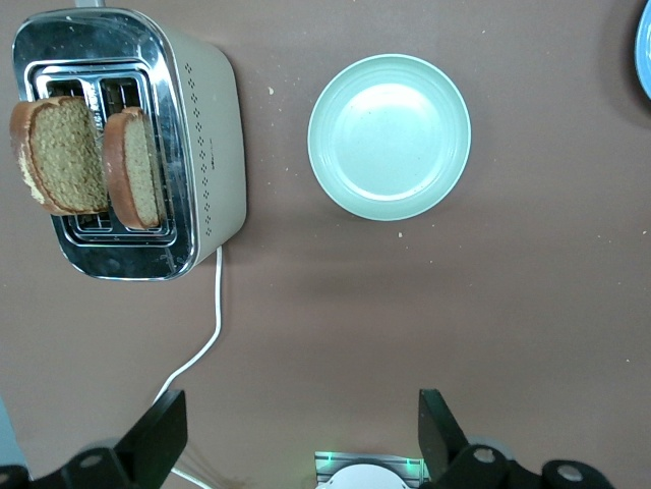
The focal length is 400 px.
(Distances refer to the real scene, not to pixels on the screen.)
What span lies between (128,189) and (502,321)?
505 millimetres

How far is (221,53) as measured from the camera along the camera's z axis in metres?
0.472

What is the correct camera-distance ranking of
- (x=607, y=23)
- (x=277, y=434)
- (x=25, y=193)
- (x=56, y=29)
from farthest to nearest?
(x=277, y=434), (x=25, y=193), (x=607, y=23), (x=56, y=29)

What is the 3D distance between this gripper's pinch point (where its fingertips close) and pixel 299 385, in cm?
50.1

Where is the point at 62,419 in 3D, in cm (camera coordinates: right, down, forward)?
(-49.2, 31.5, 72.2)

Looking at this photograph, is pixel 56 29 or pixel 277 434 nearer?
pixel 56 29

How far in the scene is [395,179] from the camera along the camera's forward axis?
513 millimetres

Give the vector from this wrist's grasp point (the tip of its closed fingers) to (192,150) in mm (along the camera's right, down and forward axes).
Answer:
(-118, -155, 206)

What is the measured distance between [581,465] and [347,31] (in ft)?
1.613

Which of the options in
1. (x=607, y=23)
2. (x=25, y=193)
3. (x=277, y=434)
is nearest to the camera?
(x=607, y=23)

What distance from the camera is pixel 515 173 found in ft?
1.644

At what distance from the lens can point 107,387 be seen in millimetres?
686

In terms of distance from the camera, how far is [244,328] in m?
0.617

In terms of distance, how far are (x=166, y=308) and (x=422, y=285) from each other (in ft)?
1.305

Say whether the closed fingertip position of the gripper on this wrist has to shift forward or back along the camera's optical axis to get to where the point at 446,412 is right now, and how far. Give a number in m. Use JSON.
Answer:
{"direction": "back", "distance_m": 0.033}

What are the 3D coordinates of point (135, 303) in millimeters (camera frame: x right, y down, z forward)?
(-308, 87, 626)

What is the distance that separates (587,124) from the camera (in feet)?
1.551

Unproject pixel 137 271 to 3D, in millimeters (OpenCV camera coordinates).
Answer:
(-194, 23, 398)

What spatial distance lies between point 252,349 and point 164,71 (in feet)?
1.401

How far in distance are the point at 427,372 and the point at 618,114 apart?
423 millimetres

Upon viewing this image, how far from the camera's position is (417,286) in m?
0.564

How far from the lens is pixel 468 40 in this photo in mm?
461

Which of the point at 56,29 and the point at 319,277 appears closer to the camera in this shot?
the point at 56,29

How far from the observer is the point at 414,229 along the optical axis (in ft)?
1.765

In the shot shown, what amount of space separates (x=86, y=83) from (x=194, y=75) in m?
0.093

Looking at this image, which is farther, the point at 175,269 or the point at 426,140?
the point at 426,140

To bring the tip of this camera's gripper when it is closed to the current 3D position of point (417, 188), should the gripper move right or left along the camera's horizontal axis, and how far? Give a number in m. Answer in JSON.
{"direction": "right", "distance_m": 0.125}
